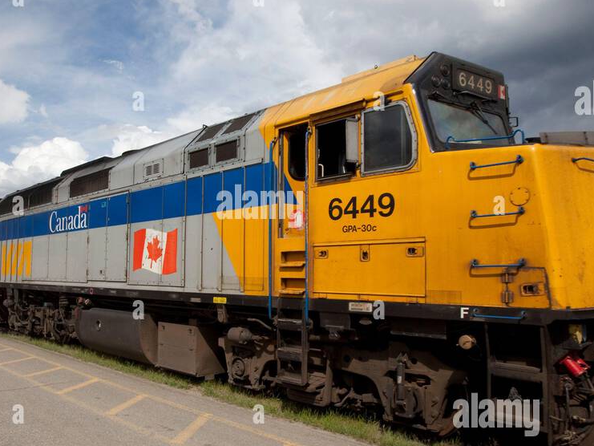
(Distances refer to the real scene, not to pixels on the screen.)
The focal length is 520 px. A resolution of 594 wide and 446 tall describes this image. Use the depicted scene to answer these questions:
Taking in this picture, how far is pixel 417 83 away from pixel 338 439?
4.23 m

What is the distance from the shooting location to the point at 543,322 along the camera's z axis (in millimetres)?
4776

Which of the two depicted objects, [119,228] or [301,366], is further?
[119,228]

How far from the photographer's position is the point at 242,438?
6157 millimetres

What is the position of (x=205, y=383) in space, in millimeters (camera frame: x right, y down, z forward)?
(-1622, 2822, 9052)

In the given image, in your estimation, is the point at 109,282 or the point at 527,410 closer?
the point at 527,410

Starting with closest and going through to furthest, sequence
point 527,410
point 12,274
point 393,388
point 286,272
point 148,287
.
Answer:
point 527,410
point 393,388
point 286,272
point 148,287
point 12,274

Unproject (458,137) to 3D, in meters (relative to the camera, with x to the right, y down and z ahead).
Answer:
(1.81, -0.96, 6.09)

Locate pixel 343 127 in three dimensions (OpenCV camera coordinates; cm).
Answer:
(56, -119, 662)

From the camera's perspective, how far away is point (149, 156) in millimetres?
10395

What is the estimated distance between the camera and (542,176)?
505cm

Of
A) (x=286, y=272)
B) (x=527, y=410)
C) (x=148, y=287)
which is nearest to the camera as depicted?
(x=527, y=410)

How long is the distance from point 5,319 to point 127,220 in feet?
30.5

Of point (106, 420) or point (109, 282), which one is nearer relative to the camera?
point (106, 420)

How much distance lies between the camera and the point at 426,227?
5635mm

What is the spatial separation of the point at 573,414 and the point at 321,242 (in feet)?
10.5

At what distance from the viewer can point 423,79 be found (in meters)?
6.05

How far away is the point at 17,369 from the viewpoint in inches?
395

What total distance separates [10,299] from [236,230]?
11.0m

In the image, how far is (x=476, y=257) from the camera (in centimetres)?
526

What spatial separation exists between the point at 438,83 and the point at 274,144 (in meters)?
2.30

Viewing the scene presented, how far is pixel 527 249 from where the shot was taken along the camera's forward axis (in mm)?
5005

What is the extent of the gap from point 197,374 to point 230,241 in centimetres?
249
